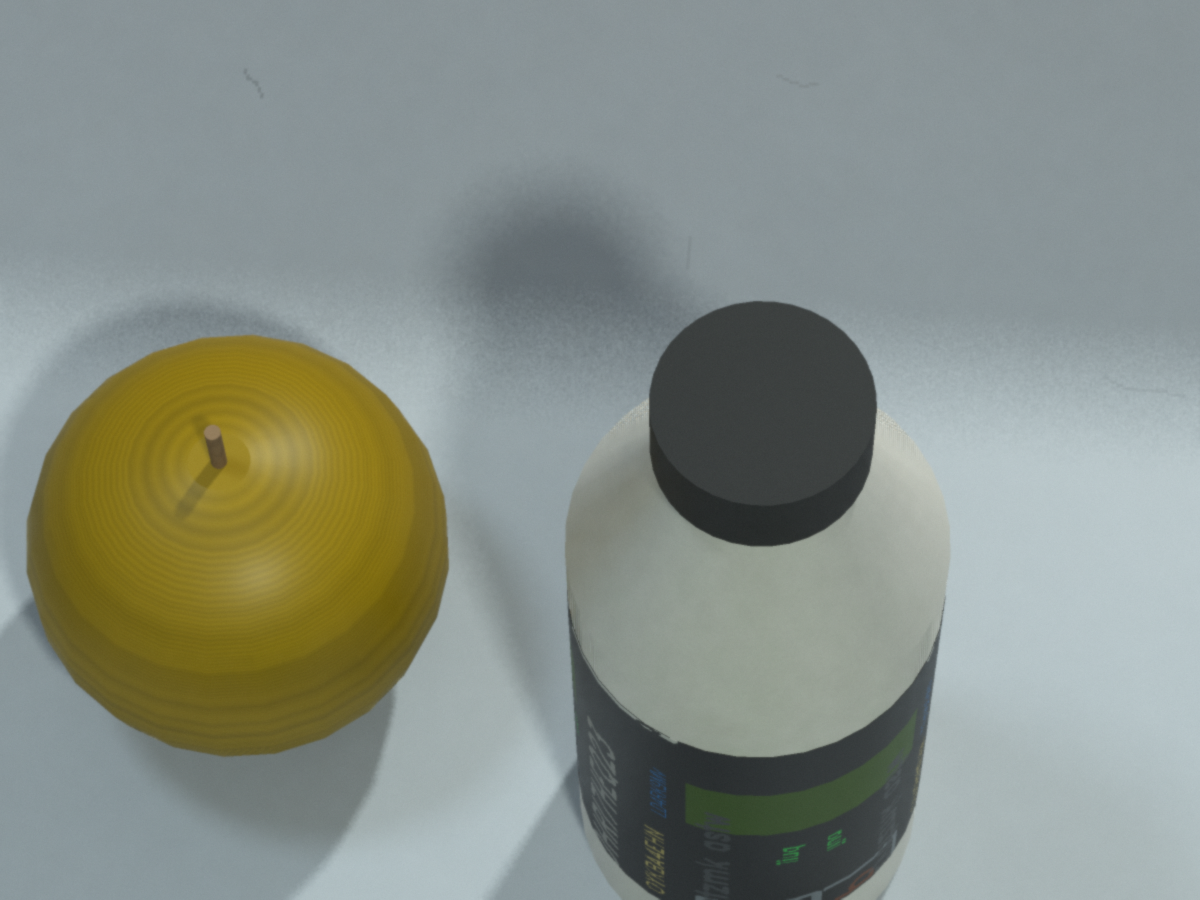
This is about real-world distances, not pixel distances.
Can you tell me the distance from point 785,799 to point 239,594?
9.1cm

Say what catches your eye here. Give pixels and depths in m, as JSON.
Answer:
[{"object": "bottle", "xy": [754, 620], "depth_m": 0.569}]

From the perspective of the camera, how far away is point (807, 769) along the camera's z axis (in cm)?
59.9

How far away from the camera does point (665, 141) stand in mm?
735

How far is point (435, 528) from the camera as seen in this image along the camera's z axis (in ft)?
2.161

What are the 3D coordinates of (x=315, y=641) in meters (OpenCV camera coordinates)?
(-0.043, 0.029, 0.642)

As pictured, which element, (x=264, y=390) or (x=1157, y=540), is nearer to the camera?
(x=264, y=390)

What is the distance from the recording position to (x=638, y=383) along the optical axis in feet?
2.345

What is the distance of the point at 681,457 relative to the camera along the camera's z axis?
0.549 metres

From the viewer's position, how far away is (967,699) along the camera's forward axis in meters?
0.689

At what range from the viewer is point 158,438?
2.114 feet

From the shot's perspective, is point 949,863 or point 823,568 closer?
point 823,568

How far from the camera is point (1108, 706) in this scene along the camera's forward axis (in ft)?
2.256

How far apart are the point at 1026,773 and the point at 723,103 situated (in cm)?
13.5

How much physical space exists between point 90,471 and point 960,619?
0.148 meters

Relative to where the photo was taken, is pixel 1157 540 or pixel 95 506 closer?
pixel 95 506

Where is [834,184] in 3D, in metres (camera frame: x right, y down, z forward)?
(0.041, -0.046, 0.731)

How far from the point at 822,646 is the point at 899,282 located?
160 mm
